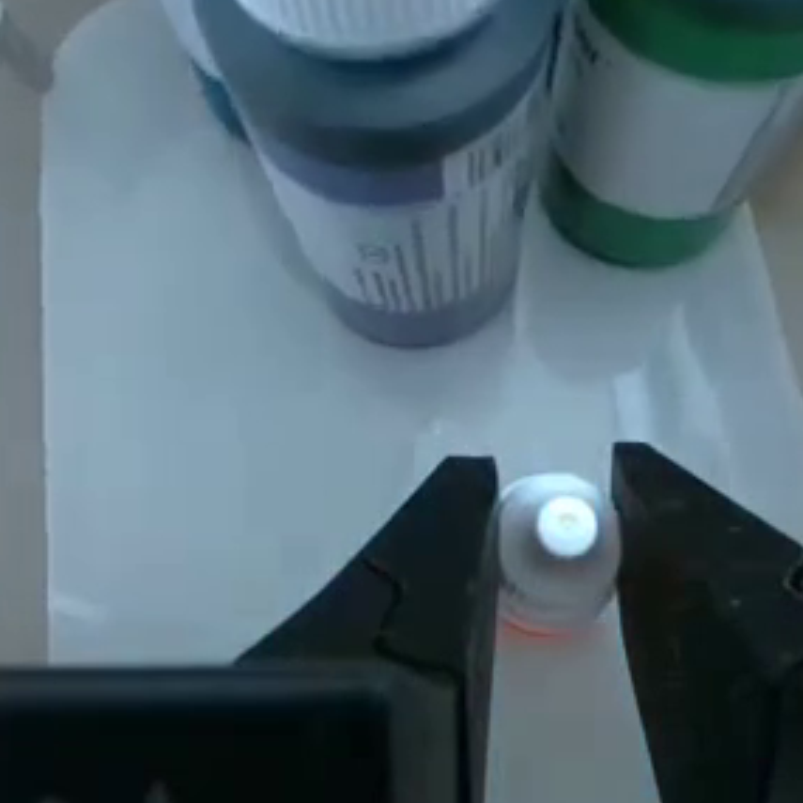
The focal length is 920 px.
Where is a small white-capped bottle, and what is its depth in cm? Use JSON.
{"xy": [556, 514], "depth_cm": 9.6}
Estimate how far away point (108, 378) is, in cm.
15.3
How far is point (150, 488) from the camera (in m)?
0.147
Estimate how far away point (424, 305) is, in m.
0.129
